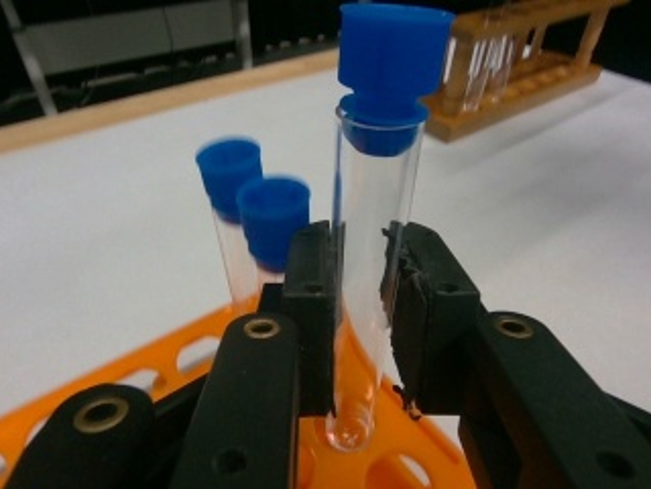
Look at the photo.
[request] If you stretched a string from the spot at pixel 192,172 straight to the orange rack near 153,367, how long would it be? Answer in millimetres. A rough figure will do. Return JSON.
[reply] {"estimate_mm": 207}
[request] What's the camera depth reading for the spot at pixel 621,86? Answer in millimetres. A rough figure will do. Return JSON.
[reply] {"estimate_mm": 466}
[request] The spot at pixel 192,172 is how far from the camera? Answer in millimetres. A rough figure will do. Return JSON.
[reply] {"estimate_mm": 321}
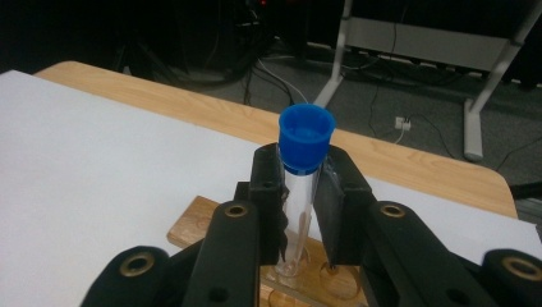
[request] If you stretched a string from the wooden rack near 192,233 straight to the blue-capped test tube near 301,173, how long would it be? Answer in millimetres. A rough figure will do. Return JSON.
[reply] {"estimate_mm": 122}
[request] What's the camera depth reading for the wooden rack near 192,233? Answer in millimetres. A rough figure will do. Return JSON.
[reply] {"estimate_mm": 172}
[request] The blue-capped test tube near 301,173 is how far from the camera? Answer in millimetres. A rough figure will do. Return JSON.
[reply] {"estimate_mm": 74}
